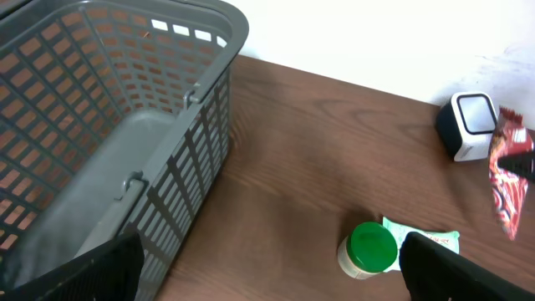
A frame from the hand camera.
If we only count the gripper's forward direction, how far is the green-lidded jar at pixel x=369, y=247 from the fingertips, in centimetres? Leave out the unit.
20.9
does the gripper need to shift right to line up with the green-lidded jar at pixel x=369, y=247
Yes.
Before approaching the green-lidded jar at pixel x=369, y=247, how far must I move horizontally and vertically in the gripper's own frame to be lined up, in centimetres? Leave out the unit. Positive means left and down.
(-13.9, 21.6)
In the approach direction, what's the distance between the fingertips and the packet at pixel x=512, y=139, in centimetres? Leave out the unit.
23.4
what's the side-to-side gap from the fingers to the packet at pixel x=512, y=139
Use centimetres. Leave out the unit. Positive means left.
-29.9
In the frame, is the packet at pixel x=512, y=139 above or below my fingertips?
Above.
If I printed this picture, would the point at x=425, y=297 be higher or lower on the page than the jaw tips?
Lower.
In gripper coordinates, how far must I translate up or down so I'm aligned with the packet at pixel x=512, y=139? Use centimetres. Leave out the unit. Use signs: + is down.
6.1
